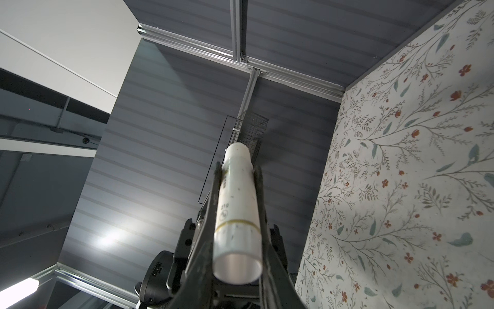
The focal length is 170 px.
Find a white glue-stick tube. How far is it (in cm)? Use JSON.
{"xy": [237, 247], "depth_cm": 7.6}
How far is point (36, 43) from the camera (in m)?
1.275
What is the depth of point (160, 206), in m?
0.721
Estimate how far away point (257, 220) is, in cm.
9.3
